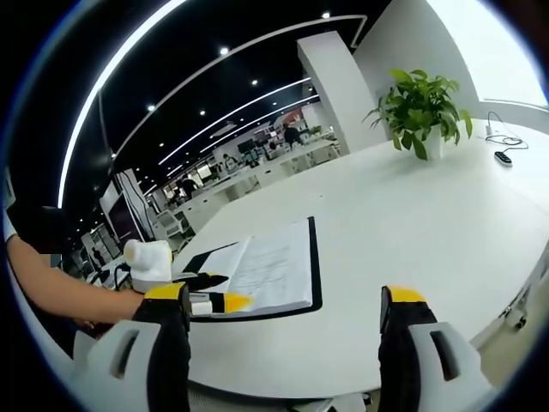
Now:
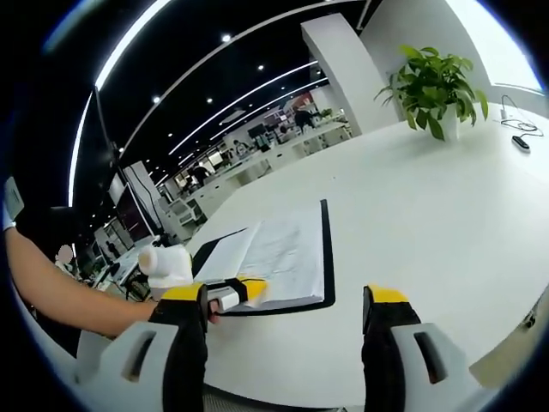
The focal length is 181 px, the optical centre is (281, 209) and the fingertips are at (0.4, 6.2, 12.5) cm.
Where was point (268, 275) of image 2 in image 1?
[260, 283]
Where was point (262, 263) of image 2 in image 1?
[253, 272]
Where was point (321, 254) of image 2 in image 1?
[308, 264]
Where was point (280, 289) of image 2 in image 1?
[270, 296]
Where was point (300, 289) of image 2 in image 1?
[290, 295]
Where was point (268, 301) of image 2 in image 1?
[260, 307]
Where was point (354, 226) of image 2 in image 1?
[339, 240]
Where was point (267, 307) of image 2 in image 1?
[259, 312]
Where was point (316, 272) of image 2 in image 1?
[305, 280]
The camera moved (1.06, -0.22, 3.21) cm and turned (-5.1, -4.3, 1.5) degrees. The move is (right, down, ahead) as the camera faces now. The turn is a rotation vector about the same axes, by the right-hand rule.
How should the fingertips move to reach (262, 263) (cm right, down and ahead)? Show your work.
Same point in image 1: (253, 272)
Lens distortion: small
With the camera's turn undone = (253, 272) rotated by (5.1, 4.3, -1.5) degrees = (269, 254)
Parallax in y = 254 - 263 = -9 px, too small to triangulate
Estimated depth ≈ 35.3 cm
Right of the camera ≈ -4.0 cm
Down from the camera ≈ 10.8 cm
Offset = (right, down, depth) - fingertips = (-4.0, 10.8, 35.3) - (0.4, 6.2, 12.5) = (-4.4, 4.6, 22.8) cm
Would closing now pinch that exact spot? no
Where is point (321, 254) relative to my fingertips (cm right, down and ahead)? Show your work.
Same point in image 1: (308, 264)
Lens distortion: small
With the camera's turn undone = (308, 264) rotated by (5.1, 4.3, -1.5) degrees = (323, 247)
Parallax in y = 247 - 254 = -7 px, too small to triangulate
Estimated depth ≈ 29.5 cm
Right of the camera ≈ 6.7 cm
Down from the camera ≈ 7.6 cm
Offset = (right, down, depth) - fingertips = (6.7, 7.6, 29.5) - (0.4, 6.2, 12.5) = (6.3, 1.4, 17.0) cm
Would closing now pinch that exact spot? no
